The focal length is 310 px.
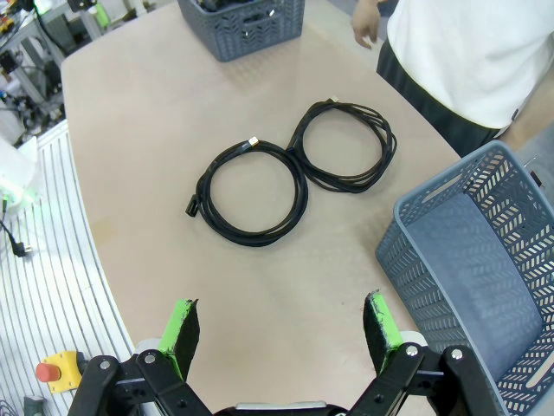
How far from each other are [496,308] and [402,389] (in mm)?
424

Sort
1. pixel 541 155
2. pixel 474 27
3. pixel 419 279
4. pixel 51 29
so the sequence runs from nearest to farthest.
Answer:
pixel 419 279 < pixel 474 27 < pixel 541 155 < pixel 51 29

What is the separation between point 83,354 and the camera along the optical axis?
0.49 m

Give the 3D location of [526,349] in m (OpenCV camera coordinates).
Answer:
(0.383, 0.208, 0.338)

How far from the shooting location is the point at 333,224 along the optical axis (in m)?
0.44

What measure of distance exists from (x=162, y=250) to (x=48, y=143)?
2.019 feet

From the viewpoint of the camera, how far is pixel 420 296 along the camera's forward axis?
1.091ft

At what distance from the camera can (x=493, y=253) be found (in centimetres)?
40.5

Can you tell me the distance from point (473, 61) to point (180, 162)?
52.7 centimetres

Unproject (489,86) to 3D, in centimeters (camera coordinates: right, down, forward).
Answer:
(37.2, -22.5, 42.8)

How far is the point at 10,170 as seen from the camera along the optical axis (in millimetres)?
590

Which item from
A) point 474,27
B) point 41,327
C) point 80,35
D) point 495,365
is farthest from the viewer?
point 80,35

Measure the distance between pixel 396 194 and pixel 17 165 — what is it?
885 millimetres

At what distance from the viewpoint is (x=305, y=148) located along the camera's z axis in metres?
0.49

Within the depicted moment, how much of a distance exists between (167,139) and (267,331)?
0.36m

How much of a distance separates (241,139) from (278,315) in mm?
285

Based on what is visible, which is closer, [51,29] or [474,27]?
[474,27]

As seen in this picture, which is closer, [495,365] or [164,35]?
[495,365]

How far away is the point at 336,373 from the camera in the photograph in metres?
0.36

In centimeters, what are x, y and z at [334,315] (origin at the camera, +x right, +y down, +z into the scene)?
(7.4, 13.0, 38.8)

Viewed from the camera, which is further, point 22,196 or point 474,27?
point 22,196

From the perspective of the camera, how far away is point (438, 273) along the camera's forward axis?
15.75 inches

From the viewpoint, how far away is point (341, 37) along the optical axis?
1.99m
